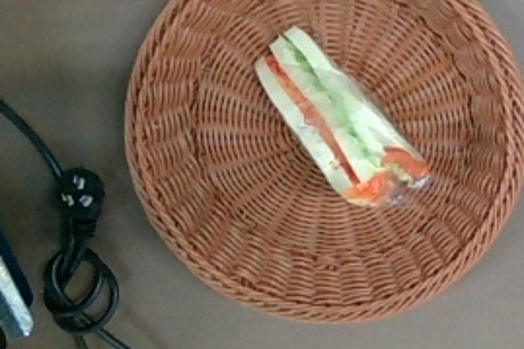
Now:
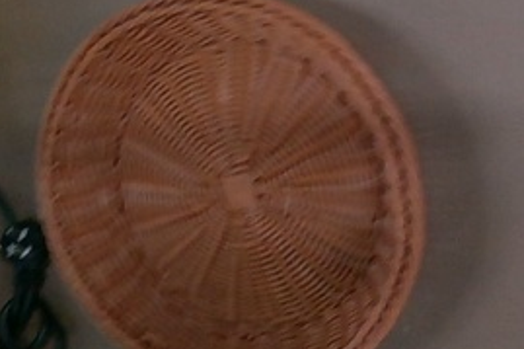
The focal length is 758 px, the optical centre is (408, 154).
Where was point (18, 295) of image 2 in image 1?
[70, 247]
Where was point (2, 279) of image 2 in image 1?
[44, 234]
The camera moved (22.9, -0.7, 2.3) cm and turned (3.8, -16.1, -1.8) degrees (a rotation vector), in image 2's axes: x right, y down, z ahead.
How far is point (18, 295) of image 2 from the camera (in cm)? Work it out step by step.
Same point in image 1: (70, 247)
Lens distortion: small
With the camera's turn undone = (70, 247) rotated by (-3.8, 16.1, 1.8) degrees = (297, 283)
Parallax in x = 297 - 18 = 279 px
Pixels from centre = 297 - 408 = -111 px
Depth = (focal length · move right - pixels from centre · move ahead) / parallax = (758 · 22.9 - (-111) · 2.3) / 279 = (17358.2 - (-255.3)) / 279 = 17613.5 / 279 = 63.1 cm
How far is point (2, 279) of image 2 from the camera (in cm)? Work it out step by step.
Same point in image 1: (44, 234)
Lens distortion: small
With the camera's turn undone = (44, 234) rotated by (-3.8, 16.1, 1.8) degrees = (276, 269)
Parallax in x = 276 - 2 = 274 px
Pixels from centre = 276 - 408 = -132 px
Depth = (focal length · move right - pixels from centre · move ahead) / parallax = (758 · 22.9 - (-132) · 2.3) / 274 = (17358.2 - (-303.6)) / 274 = 17661.8 / 274 = 64.5 cm
